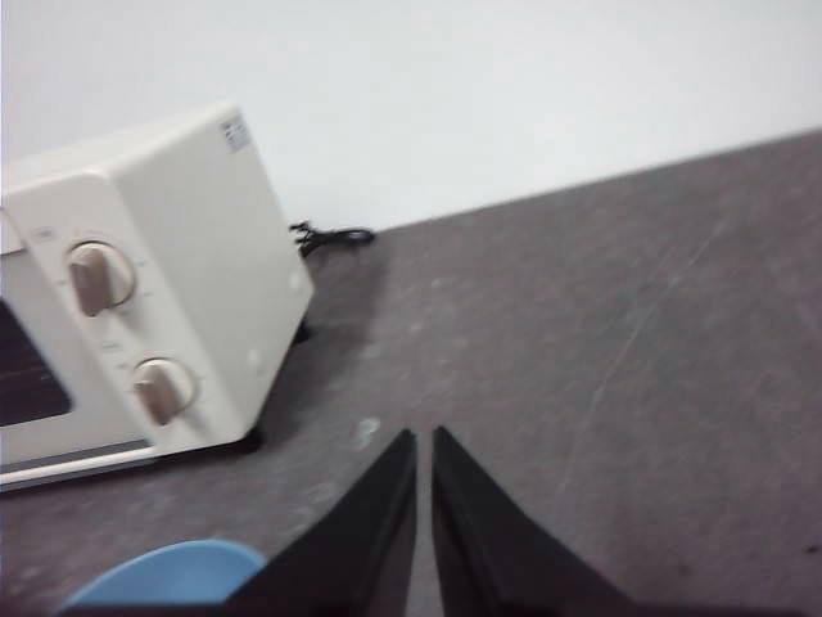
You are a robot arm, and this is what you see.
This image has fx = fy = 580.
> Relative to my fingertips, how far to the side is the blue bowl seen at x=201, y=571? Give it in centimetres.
That's 10 cm to the left.
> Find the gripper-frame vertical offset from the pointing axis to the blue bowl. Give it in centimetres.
Target offset 13 cm down.
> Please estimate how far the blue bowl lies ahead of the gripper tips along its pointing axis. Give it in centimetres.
About 9 cm along the axis.
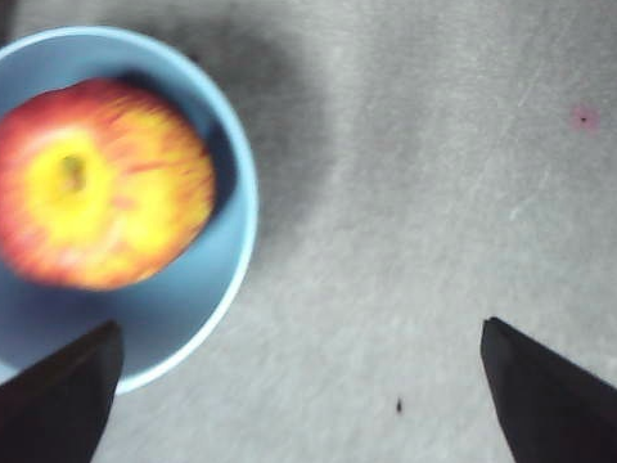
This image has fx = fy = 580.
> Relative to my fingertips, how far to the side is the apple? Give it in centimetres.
That's 7 cm to the left.
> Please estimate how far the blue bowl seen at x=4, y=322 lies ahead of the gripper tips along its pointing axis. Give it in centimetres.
About 7 cm along the axis.
